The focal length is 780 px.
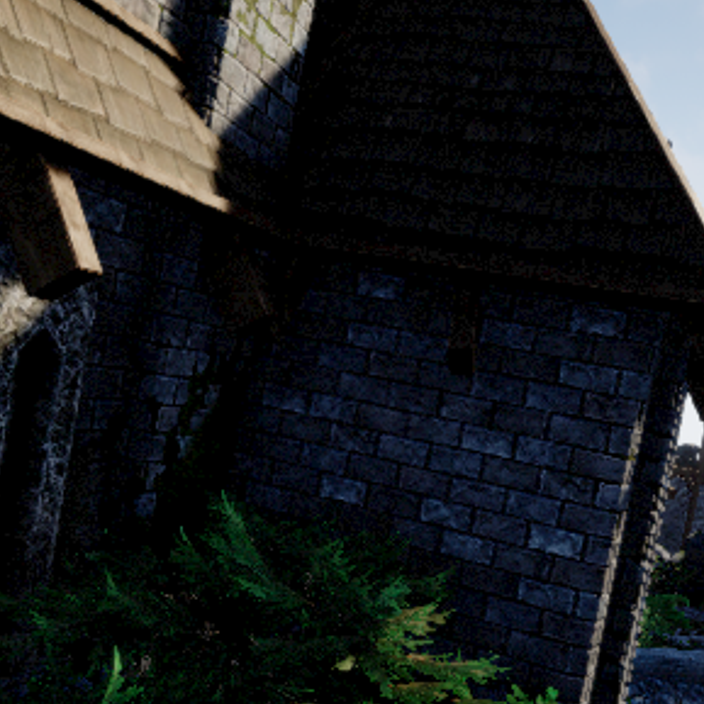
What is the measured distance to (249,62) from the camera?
209 inches

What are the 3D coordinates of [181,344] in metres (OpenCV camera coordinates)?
(-1.02, -0.02, 5.13)

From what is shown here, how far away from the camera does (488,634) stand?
514 cm

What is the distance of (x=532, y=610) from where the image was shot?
5.03 m

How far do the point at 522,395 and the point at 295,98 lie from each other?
8.83 feet

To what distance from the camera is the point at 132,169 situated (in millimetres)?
3975

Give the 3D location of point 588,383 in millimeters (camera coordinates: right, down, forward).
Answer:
(1598, 223, 5004)

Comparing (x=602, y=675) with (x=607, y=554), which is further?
(x=602, y=675)

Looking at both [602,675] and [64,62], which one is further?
[602,675]

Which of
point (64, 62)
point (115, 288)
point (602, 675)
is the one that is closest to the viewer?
point (64, 62)

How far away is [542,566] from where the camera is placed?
503cm

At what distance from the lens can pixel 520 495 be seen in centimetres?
513

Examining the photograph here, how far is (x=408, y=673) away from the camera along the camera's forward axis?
3.98 m

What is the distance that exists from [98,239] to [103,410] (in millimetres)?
1008

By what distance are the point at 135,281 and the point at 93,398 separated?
74cm

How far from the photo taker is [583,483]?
16.3 ft

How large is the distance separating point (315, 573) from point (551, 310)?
7.61ft

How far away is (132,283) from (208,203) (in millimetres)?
810

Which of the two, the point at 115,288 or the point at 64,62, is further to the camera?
the point at 115,288

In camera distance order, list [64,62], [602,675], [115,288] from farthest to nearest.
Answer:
[602,675] → [115,288] → [64,62]

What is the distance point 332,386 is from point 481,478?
4.27ft

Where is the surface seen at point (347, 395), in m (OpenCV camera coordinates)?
(0.01, 0.34, 5.73)

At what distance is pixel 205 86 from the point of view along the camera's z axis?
505cm
